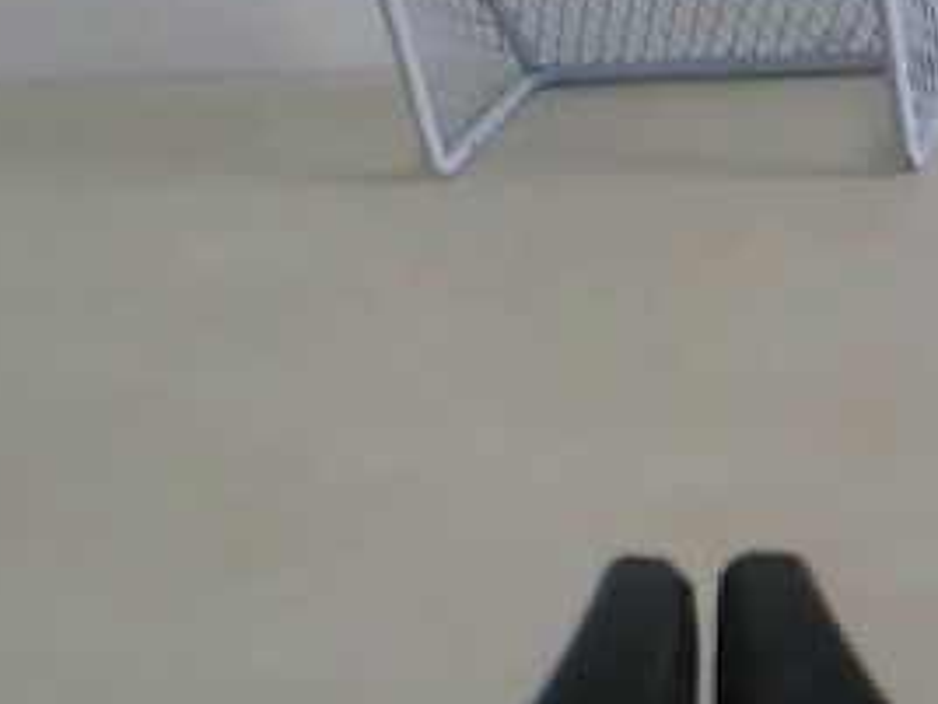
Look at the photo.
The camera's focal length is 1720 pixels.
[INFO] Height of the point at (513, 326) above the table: 0 millimeters
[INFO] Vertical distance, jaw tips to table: 208 millimeters
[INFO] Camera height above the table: 291 millimeters
